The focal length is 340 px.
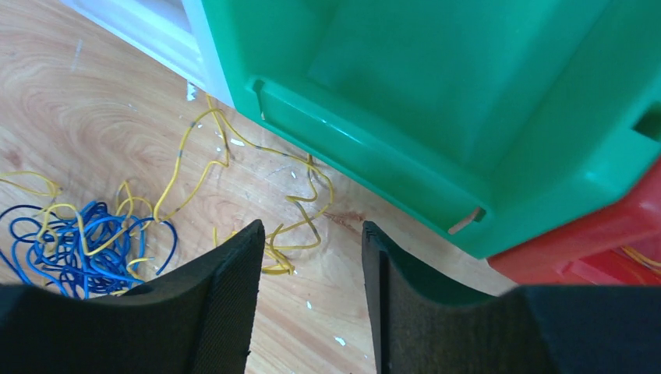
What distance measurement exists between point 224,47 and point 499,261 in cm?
12.2

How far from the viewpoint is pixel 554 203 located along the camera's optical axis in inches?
3.23

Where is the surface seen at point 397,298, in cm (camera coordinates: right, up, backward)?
(1.6, -2.6, -7.6)

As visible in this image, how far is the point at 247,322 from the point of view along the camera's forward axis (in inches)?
4.54

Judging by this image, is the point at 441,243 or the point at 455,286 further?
the point at 441,243

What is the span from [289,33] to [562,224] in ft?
0.37

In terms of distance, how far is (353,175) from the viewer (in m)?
0.14

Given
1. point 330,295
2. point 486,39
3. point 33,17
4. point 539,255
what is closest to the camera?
point 539,255

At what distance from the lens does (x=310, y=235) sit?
183mm

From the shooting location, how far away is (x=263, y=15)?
113mm

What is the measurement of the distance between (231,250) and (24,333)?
0.07m

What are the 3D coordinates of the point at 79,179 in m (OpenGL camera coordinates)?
(-0.176, 0.004, -0.235)

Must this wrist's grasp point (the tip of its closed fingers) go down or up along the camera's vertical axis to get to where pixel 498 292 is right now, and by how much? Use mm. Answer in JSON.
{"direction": "down", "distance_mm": 31}

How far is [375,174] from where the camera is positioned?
12.8cm

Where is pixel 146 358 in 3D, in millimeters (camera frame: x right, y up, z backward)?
(-31, -29, -57)

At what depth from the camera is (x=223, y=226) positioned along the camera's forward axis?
20.1 centimetres

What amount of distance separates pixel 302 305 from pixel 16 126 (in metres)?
0.25

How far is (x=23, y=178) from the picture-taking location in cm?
25.4

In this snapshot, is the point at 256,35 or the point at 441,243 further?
the point at 441,243

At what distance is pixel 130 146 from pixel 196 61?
0.346ft

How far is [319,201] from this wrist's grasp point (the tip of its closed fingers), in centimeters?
3.2

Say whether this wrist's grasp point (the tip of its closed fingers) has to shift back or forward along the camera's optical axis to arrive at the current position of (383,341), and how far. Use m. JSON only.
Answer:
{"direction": "back", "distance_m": 0.056}

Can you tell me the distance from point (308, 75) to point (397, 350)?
0.13m

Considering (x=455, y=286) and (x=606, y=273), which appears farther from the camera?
(x=606, y=273)

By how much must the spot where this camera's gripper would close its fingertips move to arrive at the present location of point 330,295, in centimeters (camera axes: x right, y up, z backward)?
(0.7, -4.2, -3.6)

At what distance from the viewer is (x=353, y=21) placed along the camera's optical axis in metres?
0.16

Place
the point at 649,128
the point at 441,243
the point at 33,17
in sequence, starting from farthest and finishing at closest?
the point at 33,17 → the point at 441,243 → the point at 649,128
